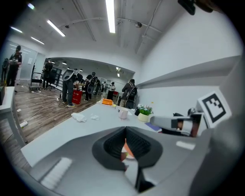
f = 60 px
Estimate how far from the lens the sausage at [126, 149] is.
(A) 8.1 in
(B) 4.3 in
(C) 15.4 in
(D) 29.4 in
(A)
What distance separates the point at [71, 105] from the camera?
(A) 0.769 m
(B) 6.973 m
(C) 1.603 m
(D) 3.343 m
(C)
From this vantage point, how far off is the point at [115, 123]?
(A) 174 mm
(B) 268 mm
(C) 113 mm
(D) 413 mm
(D)
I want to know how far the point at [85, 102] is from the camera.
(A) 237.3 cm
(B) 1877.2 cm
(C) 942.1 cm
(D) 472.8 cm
(A)
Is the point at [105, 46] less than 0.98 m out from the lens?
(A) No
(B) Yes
(A)
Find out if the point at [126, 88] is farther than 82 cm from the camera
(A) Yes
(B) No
(A)
